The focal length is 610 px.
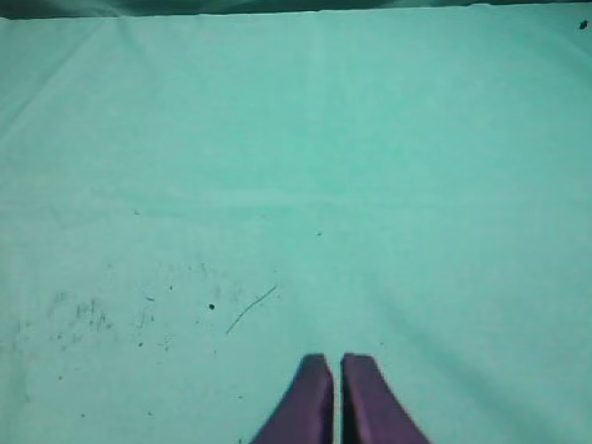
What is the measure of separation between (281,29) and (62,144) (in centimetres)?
28.2

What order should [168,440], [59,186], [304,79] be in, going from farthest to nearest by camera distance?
1. [304,79]
2. [59,186]
3. [168,440]

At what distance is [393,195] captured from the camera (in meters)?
0.40

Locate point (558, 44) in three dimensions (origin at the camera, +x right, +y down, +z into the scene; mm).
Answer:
(259, -175, 589)

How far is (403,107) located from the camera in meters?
0.51

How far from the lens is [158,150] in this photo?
46.7 centimetres

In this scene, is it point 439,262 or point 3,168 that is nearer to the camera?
point 439,262

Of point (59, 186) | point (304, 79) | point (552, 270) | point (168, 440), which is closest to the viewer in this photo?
point (168, 440)

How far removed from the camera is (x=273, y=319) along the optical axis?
1.049ft

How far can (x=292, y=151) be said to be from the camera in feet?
1.50

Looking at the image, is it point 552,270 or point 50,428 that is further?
point 552,270

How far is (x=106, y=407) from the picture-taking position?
284mm

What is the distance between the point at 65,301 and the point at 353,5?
52.4 cm

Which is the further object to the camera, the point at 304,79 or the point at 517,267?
the point at 304,79

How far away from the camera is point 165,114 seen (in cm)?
51.3

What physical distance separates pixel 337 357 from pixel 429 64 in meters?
0.36

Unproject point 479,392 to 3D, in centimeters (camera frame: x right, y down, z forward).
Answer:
(8.4, 7.8, 27.7)

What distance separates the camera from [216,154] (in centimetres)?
45.8

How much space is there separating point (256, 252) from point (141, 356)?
0.09 metres

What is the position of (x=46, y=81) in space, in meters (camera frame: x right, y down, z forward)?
(-0.227, -0.128, 0.579)

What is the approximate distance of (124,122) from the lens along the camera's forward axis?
0.51m

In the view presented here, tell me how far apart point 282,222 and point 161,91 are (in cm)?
22.8

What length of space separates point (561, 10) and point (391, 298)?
0.50 m
